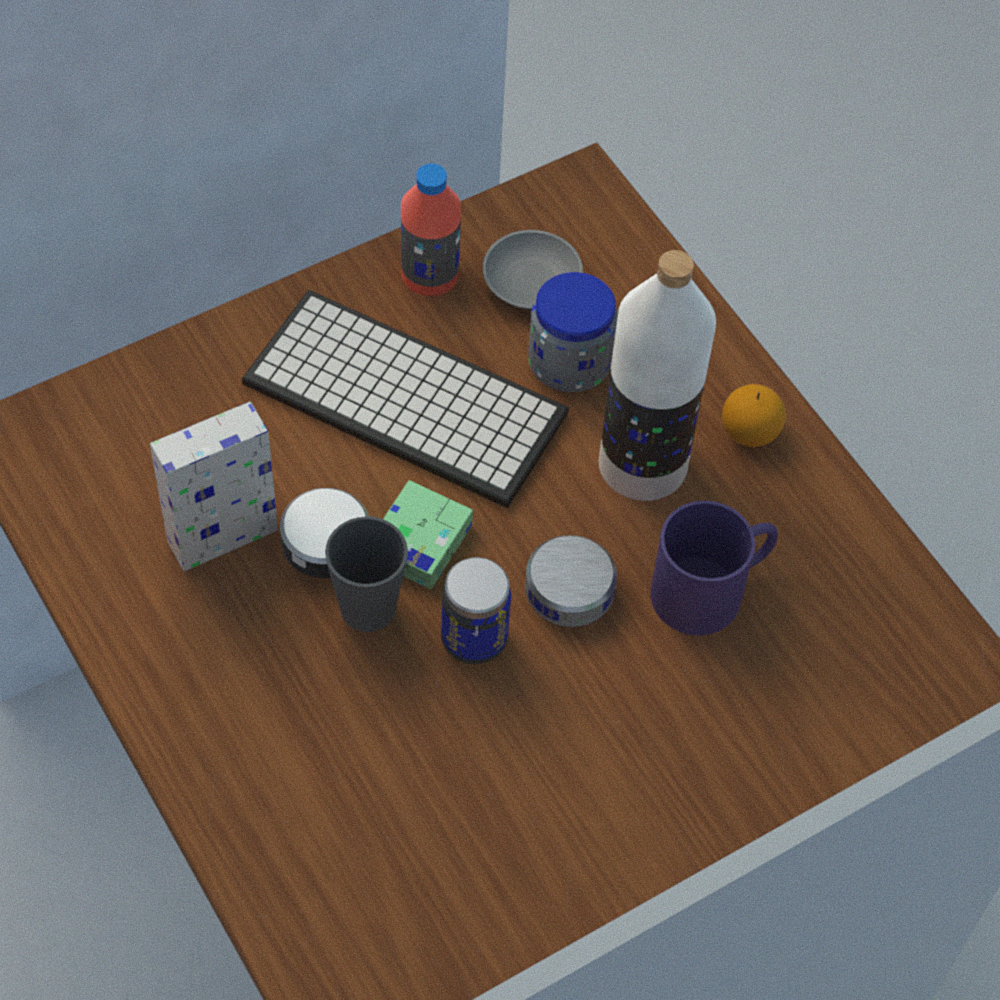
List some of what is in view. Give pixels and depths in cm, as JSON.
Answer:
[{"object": "bottle", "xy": [430, 233], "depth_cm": 213.7}, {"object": "keyboard", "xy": [407, 397], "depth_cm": 213.0}]

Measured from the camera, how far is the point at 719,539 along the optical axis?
2.019 metres

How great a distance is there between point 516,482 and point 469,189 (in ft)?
2.228

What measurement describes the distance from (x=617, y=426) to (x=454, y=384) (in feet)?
0.670

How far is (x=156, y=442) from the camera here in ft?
6.258

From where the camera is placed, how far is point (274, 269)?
256.4 cm

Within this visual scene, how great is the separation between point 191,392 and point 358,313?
0.619 feet

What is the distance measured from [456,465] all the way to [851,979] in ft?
2.259

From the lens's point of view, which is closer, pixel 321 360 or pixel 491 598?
pixel 491 598

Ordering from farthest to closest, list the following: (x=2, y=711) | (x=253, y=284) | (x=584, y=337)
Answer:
(x=2, y=711) → (x=253, y=284) → (x=584, y=337)

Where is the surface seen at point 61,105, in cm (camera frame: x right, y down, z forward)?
(-44.2, -39.8, 216.6)

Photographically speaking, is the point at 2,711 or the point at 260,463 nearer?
the point at 260,463

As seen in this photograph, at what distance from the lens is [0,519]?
2.059 meters

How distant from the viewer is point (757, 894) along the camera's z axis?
5.845 feet

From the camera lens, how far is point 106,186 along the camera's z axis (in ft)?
7.526

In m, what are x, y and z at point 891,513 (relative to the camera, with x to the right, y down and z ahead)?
(0.382, 0.013, 2.097)

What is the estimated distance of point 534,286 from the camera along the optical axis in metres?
2.228

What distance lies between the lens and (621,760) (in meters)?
1.942
